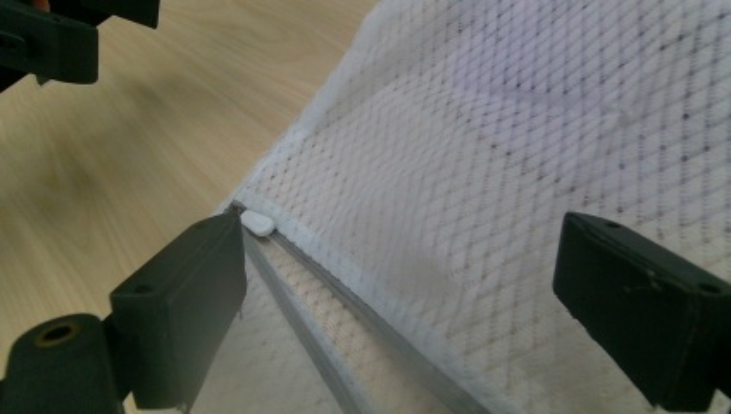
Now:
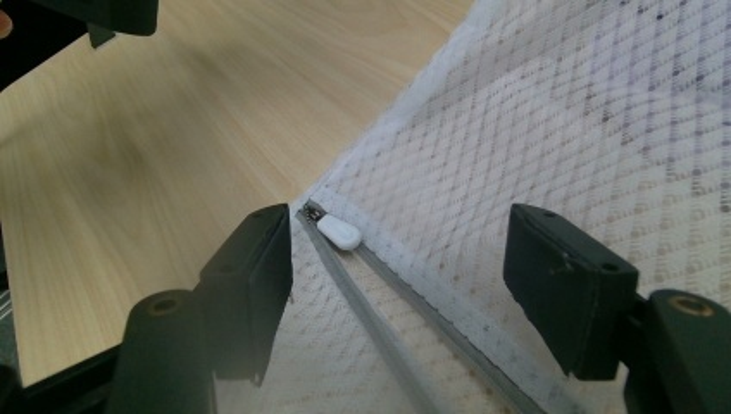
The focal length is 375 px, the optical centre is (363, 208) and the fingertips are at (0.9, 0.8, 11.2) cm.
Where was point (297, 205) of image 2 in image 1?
[224, 205]
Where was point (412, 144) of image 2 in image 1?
[316, 147]
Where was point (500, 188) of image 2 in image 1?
[380, 177]
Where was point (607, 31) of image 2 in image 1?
[451, 52]
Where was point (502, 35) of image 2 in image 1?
[375, 58]
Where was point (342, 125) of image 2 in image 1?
[261, 137]
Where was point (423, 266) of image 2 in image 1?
[324, 244]
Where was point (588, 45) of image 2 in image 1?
[440, 62]
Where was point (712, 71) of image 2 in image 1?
[526, 79]
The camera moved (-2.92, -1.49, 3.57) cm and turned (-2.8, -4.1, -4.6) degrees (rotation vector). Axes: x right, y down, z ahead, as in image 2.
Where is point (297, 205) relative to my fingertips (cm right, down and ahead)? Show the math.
Same point in image 1: (224, 205)
Lens distortion: small
With the camera's turn undone = (224, 205) rotated by (2.8, 4.1, 4.6) degrees = (255, 177)
Disparity in x = 255 − 297 = -42 px
Pixels from centre = 255 − 363 = -108 px
Depth = (focal length × move right − pixels from centre × move ahead) / disparity = (375 × (-2.92) − (-108) × 3.57) / (-42) = (-1095 − (-385.56)) / (-42) = -709.44 / (-42) = 16.9 cm
Right of the camera = (x − centre x) × depth / focal length = (297 − 363) × 16.9 / 375 = -3.0 cm
Down from the camera = (y − centre y) × depth / focal length = (205 − 208) × 16.9 / 375 = -0.1 cm
From the fingertips = (right, down, depth) − fingertips = (-3.0, -0.1, 16.9) − (0.9, 0.8, 11.2) = (-3.9, -0.9, 5.7) cm
Between the fingers? no
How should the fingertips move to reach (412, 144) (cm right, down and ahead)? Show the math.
Same point in image 1: (316, 147)
Lens distortion: small
With the camera's turn undone = (316, 147) rotated by (2.8, 4.1, 4.6) degrees = (349, 126)
Disparity in x = 349 − 412 = -63 px
Pixels from centre = 349 − 363 = -14 px
Depth = (focal length × move right − pixels from centre × move ahead) / disparity = (375 × (-2.92) − (-14) × 3.57) / (-63) = (-1095 − (-49.98)) / (-63) = -1045.02 / (-63) = 16.6 cm
Right of the camera = (x − centre x) × depth / focal length = (412 − 363) × 16.6 / 375 = 2.2 cm
Down from the camera = (y − centre y) × depth / focal length = (144 − 208) × 16.6 / 375 = -2.8 cm
From the fingertips = (right, down, depth) − fingertips = (2.2, -2.8, 16.6) − (0.9, 0.8, 11.2) = (1.3, -3.6, 5.4) cm
Between the fingers? no
